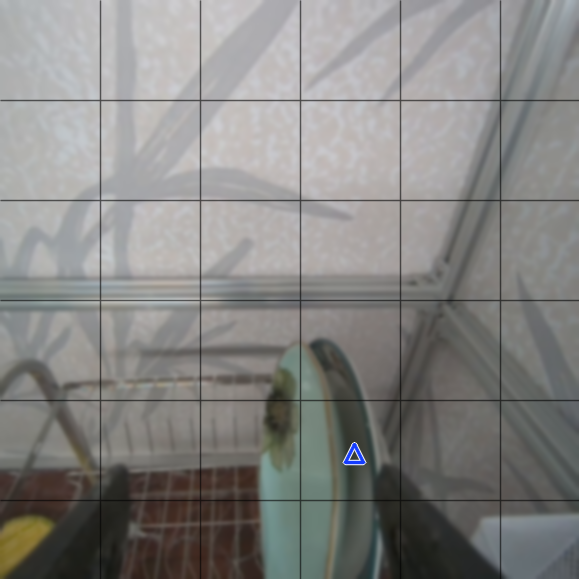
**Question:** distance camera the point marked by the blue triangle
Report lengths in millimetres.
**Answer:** 213

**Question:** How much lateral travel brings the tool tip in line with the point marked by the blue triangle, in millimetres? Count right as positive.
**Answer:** 71

